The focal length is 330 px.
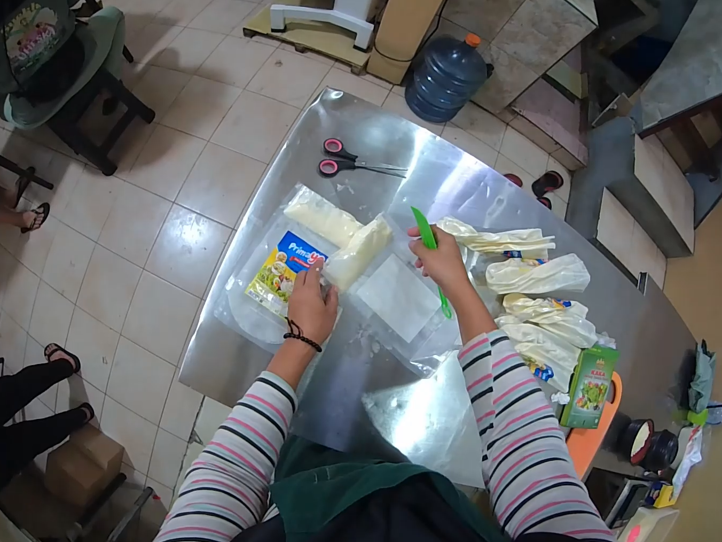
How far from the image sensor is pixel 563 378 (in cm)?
57.6

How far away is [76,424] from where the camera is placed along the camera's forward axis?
91.5cm

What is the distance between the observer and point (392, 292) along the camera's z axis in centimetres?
53.3

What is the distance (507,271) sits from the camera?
0.529 m

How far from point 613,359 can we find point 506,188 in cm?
46.2

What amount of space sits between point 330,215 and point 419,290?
0.189 metres

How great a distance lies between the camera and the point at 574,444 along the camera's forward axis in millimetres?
571

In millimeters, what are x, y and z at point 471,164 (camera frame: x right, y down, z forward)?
(213, -210, 590)

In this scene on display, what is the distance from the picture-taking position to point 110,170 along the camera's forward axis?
3.486 ft

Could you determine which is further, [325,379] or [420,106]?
[420,106]

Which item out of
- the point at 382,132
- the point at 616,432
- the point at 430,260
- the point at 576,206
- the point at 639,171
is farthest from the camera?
the point at 576,206

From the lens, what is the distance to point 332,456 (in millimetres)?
496

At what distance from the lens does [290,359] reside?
1.338 ft

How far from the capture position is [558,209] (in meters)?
1.442

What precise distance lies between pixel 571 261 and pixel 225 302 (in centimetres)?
64.2

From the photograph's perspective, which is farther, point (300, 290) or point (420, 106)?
point (420, 106)

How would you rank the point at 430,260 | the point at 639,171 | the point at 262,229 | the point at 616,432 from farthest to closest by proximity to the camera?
the point at 639,171 > the point at 616,432 > the point at 262,229 > the point at 430,260

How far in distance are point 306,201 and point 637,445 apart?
1044 millimetres

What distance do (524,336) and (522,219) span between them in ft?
0.744

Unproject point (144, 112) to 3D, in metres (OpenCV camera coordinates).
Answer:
(-0.896, -0.692, 1.041)

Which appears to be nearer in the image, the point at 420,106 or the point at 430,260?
the point at 430,260

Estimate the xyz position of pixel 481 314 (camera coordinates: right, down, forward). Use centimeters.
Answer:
(15.6, 5.4, 40.2)

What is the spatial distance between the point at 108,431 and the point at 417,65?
2.061m
